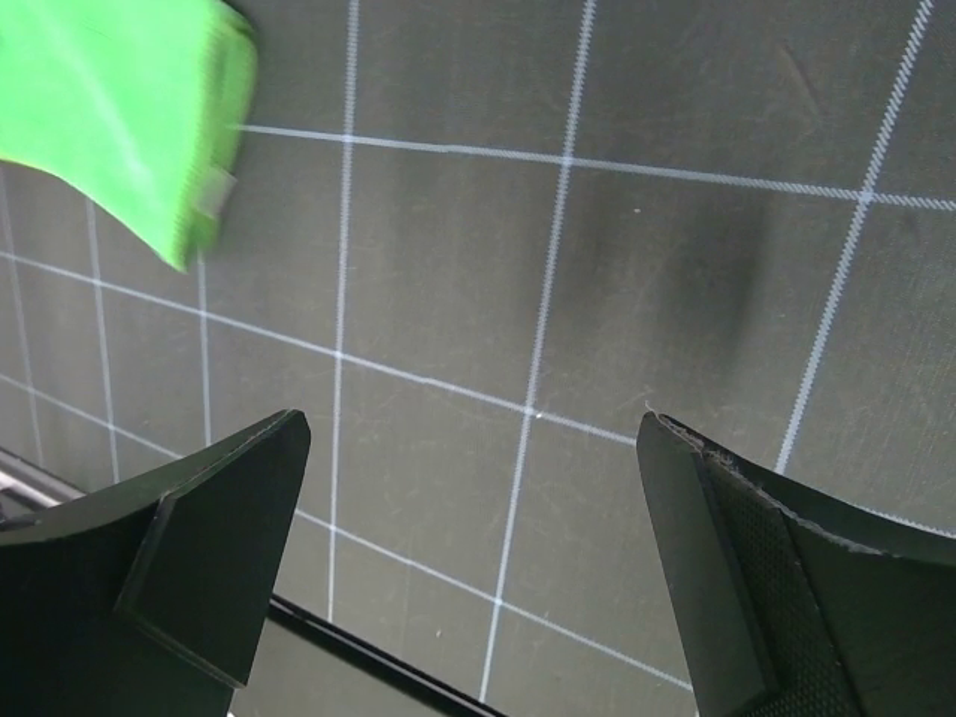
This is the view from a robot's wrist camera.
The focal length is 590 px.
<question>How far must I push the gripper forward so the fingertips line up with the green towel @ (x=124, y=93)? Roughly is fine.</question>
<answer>22 cm</answer>
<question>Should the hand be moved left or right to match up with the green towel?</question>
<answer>left</answer>
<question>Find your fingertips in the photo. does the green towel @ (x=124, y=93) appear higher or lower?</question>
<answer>higher</answer>
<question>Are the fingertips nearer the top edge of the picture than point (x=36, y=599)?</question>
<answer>yes</answer>
